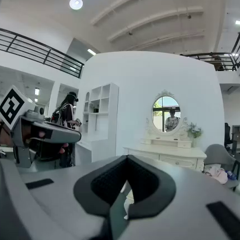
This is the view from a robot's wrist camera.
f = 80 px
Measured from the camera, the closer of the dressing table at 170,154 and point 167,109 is the dressing table at 170,154.
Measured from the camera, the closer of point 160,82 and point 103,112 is point 160,82.
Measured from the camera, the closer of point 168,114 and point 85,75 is point 168,114.
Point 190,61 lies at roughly 37.4 inches from the camera.
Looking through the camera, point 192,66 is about 37.0 inches away.
